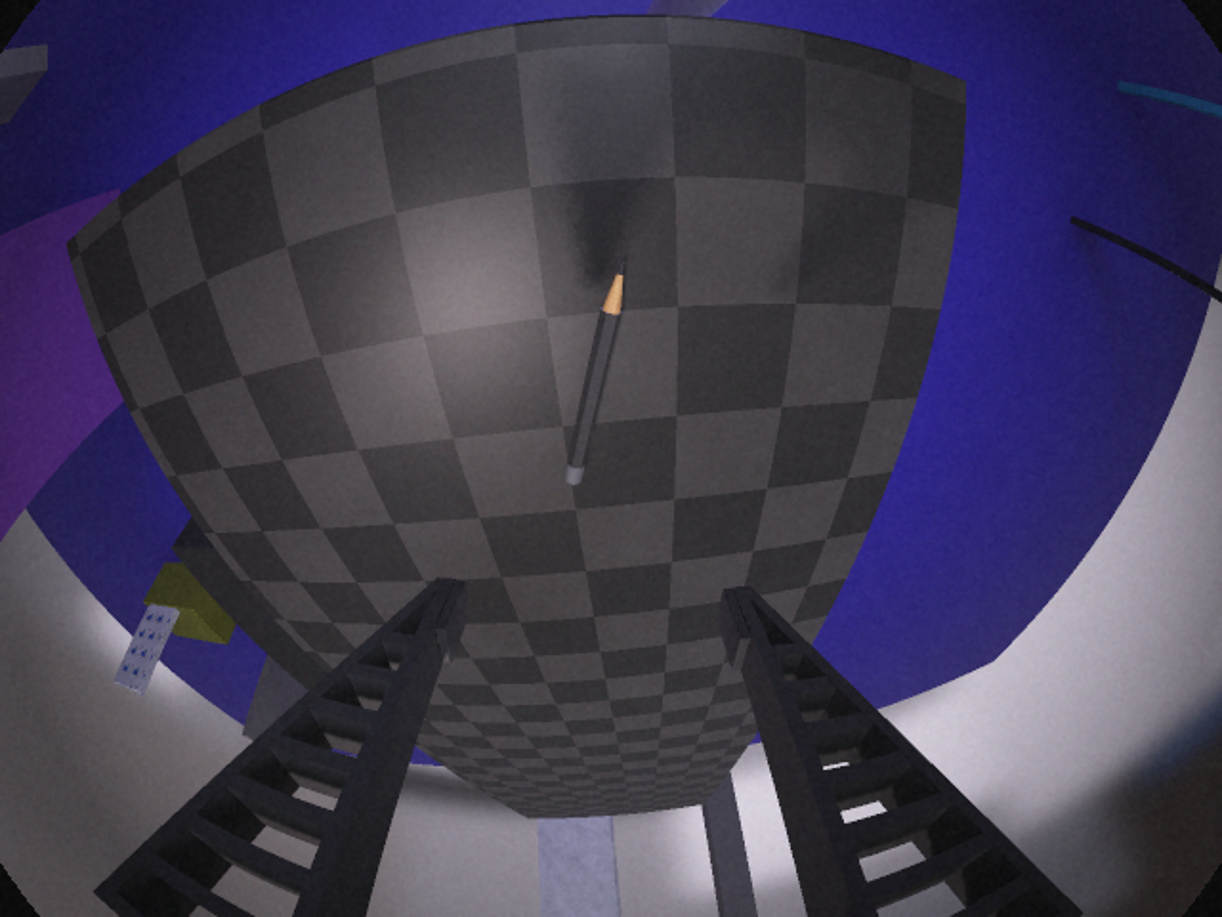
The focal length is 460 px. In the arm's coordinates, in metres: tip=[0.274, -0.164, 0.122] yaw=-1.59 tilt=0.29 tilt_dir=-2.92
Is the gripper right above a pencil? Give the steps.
Pencil: pixel (594, 379)
Spot straight below the gripper: (580, 361)
Error right in the picture: about 0.006 m
Error up in the picture: about -0.005 m
Picture right, in the arm's axes = (cos(yaw), sin(yaw)) = (cos(-1.59), sin(-1.59)) = (-0.019, -1.000)
Picture up, in the arm's axes = (-sin(yaw), cos(yaw)) = (1.000, -0.019)
Move = error right * picture right + error up * picture up = 0.006 * (-0.019, -1.000) + (-0.005) * (1.000, -0.019) = (-0.005, -0.006) m
New position = tip + move = (0.274, -0.164) + (-0.005, -0.006) = (0.269, -0.170) m
Distance to move = sqrt((-0.005)^2 + (-0.006)^2) = 0.008 m
Lined up (within 0.02 m)? 0.008 < 0.02, so yes
